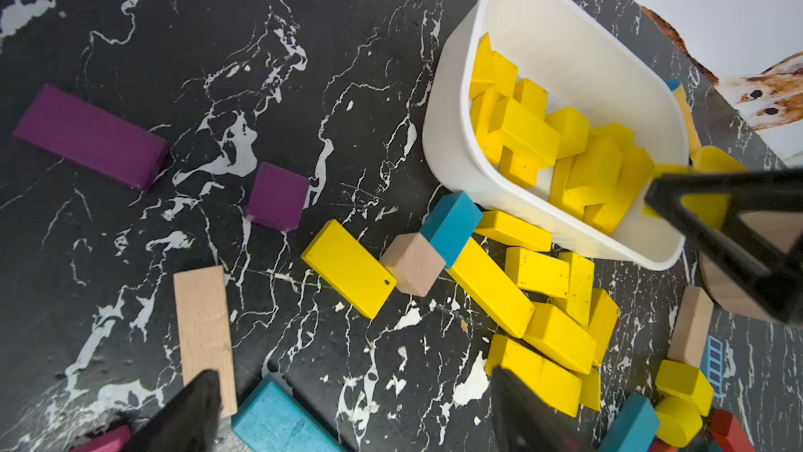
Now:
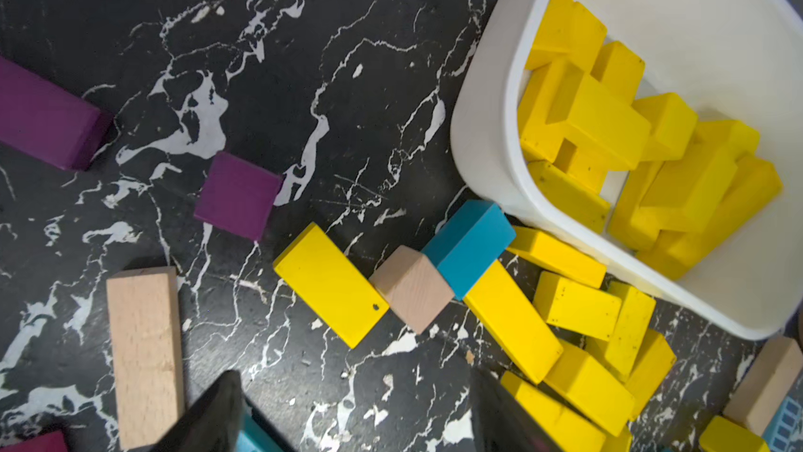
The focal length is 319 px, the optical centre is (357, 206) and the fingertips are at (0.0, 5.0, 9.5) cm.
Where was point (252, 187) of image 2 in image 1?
[289, 187]
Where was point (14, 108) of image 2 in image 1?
[102, 142]
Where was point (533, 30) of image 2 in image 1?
[471, 65]
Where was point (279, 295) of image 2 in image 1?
[307, 284]
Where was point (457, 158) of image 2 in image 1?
[430, 164]
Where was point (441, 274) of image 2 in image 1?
[434, 247]
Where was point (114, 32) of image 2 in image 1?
[169, 86]
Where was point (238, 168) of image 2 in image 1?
[278, 173]
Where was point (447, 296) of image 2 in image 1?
[441, 265]
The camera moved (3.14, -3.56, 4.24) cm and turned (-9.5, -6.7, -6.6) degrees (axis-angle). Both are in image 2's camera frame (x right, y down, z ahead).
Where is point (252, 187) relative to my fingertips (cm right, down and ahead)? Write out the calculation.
Match in image 1: (289, 187)
Lens distortion: small
Corrected for the turn = (289, 187) rotated by (9.5, 6.7, 6.6) degrees = (332, 128)
Parallax in x = 332 - 252 = 80 px
Pixels from centre = 332 - 357 = -25 px
Depth = (focal length * move right - pixels from centre * move ahead) / parallax = (319 * 3.14 - (-25) * 4.24) / 80 = (1001.66 - (-106)) / 80 = 1107.66 / 80 = 13.8 cm
Right of the camera = (x - centre x) * depth / focal length = (252 - 357) * 13.8 / 319 = -4.5 cm
Down from the camera = (y - centre y) * depth / focal length = (187 - 206) * 13.8 / 319 = -0.8 cm
From the fingertips = (right, down, depth) - fingertips = (-4.5, -0.8, 13.8) - (0.0, 5.0, 9.5) = (-4.5, -5.8, 4.3) cm
Between the fingers? no
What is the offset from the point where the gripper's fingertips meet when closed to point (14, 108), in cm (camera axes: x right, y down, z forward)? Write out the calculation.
Match in image 1: (102, 142)
Lens distortion: small
Corrected for the turn = (102, 142) rotated by (9.5, 6.7, 6.6) degrees = (158, 66)
Parallax in x = 158 - 14 = 144 px
Pixels from centre = 158 - 357 = -199 px
Depth = (focal length * move right - pixels from centre * move ahead) / parallax = (319 * 3.14 - (-199) * 4.24) / 144 = (1001.66 - (-843.76)) / 144 = 1845.42 / 144 = 12.8 cm
Right of the camera ≈ -13.8 cm
Down from the camera ≈ -3.7 cm
From the fingertips = (right, down, depth) - fingertips = (-13.8, -3.7, 12.8) - (0.0, 5.0, 9.5) = (-13.8, -8.7, 3.3) cm
Between the fingers? no
